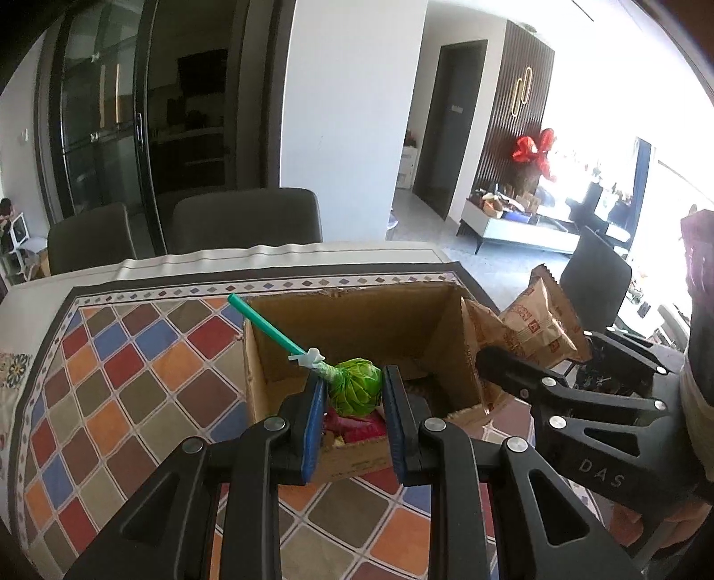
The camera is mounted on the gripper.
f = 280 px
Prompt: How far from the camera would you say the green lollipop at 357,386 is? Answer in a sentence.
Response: I'd estimate 10.4 centimeters.

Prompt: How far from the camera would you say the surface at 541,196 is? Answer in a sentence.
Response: I'd estimate 228.3 centimeters.

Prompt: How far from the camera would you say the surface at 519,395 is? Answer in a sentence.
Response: I'd estimate 10.7 centimeters.

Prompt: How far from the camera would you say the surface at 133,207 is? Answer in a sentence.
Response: I'd estimate 110.8 centimeters.

